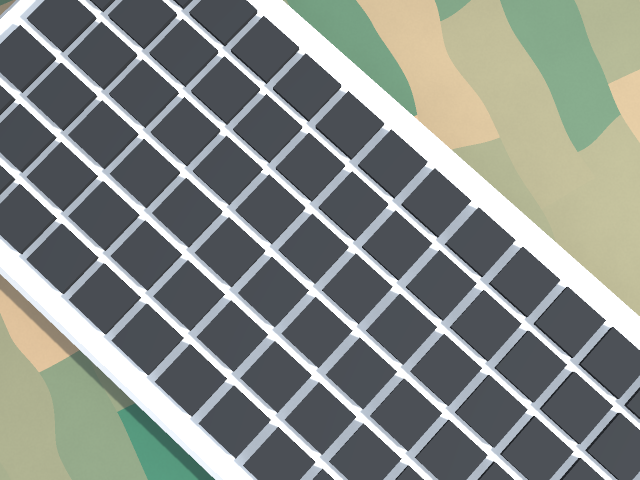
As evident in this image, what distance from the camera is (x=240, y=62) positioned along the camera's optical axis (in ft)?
1.079

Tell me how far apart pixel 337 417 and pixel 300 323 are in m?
0.032

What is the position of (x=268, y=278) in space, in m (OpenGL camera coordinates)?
(-0.016, -0.012, -0.315)

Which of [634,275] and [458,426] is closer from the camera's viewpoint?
[458,426]

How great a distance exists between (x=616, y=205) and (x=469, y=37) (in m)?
0.077

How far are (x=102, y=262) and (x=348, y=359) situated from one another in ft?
0.279

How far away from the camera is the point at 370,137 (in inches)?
12.69

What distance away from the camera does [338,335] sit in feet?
1.027

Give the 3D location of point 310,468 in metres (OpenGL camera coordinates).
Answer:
(-0.003, -0.072, -0.310)

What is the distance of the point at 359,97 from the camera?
0.327 metres

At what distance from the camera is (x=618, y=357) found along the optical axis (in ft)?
1.025

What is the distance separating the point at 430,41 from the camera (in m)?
0.345

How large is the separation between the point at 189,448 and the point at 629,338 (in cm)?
14.4

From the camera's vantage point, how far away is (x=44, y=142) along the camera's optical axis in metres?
0.321

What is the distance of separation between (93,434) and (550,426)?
148 millimetres

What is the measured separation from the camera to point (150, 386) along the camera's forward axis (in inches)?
12.33

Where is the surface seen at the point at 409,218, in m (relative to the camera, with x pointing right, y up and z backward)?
(0.029, 0.007, -0.322)

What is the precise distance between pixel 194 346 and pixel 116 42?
10.3 cm

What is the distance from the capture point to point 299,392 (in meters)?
0.313
